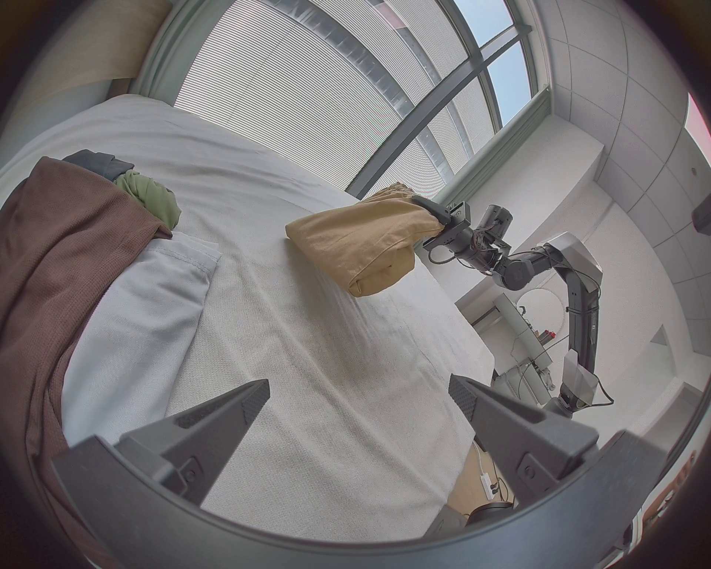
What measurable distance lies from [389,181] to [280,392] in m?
1.65

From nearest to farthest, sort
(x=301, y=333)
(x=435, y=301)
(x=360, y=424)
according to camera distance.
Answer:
(x=360, y=424)
(x=301, y=333)
(x=435, y=301)

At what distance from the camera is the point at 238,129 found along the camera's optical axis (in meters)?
0.78

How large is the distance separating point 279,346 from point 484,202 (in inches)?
92.81

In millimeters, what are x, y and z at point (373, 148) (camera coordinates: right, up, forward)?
(136, 1042, 1282)

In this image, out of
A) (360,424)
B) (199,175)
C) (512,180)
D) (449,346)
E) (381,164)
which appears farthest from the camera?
(512,180)

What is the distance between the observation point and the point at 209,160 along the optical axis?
1.235 ft

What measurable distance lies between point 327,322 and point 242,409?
0.830 feet

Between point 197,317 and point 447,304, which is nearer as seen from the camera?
point 197,317

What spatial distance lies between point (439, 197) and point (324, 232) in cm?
182.7

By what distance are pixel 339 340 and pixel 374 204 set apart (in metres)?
0.23

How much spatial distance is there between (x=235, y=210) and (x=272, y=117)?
97.2 centimetres

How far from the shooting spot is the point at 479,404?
0.211ft

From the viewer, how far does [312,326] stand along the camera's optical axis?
0.29 meters

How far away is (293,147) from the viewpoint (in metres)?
1.03

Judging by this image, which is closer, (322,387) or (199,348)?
(199,348)

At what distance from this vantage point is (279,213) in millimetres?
443

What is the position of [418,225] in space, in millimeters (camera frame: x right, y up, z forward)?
(89, 84, 258)

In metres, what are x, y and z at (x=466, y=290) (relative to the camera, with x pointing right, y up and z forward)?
(1.181, -0.063, 1.875)

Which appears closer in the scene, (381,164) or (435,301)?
(435,301)

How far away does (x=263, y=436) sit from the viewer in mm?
143

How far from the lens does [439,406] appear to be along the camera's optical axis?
345 mm

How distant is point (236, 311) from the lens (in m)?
0.22
